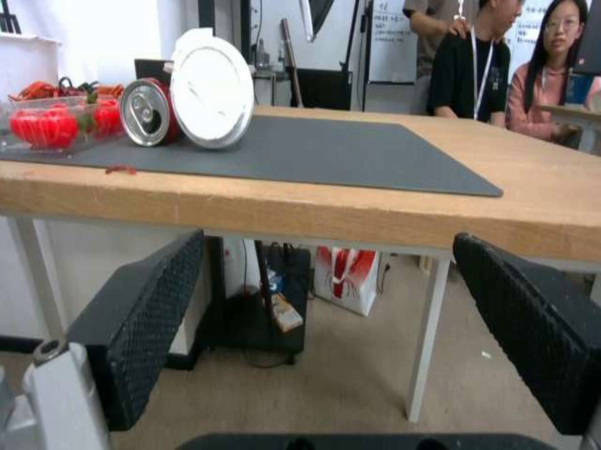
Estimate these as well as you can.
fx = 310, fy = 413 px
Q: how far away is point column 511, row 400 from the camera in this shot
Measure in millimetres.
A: Maybe 1074 millimetres.
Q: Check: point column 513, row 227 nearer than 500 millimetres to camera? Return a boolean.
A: True
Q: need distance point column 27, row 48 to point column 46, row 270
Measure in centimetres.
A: 69.3 centimetres
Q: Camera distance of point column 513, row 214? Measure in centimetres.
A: The depth is 21.5 centimetres.
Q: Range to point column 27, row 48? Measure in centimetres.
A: I'd estimate 49.1 centimetres.
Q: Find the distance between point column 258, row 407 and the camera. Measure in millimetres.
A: The camera is 1020 millimetres from point column 258, row 407.
